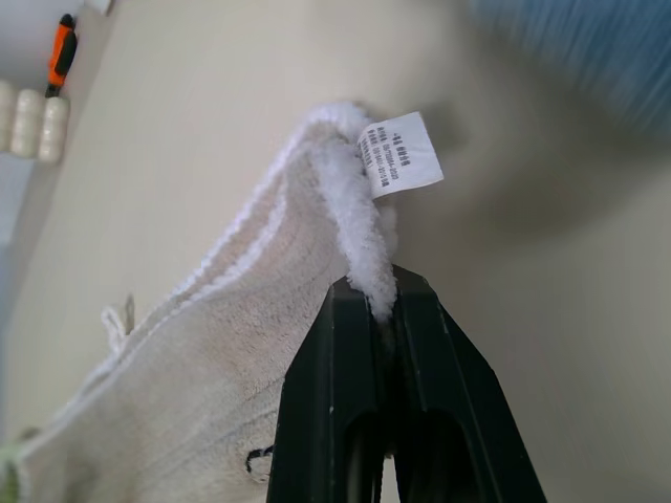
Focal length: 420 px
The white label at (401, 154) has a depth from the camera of 9 cm.
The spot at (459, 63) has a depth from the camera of 11 cm.
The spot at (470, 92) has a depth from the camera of 11 cm.
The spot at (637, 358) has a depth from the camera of 8 cm.
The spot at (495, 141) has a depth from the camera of 10 cm.
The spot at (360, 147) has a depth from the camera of 10 cm.
